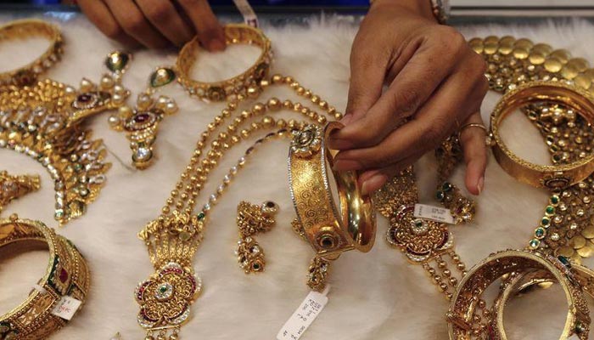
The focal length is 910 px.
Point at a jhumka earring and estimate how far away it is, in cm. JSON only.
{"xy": [145, 117], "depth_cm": 55.5}
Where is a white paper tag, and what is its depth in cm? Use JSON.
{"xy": [434, 213], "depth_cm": 49.8}
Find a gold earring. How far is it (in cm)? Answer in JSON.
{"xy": [249, 229], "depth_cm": 49.6}
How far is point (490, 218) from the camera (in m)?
0.49
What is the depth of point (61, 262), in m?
0.47
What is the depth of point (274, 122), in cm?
54.9
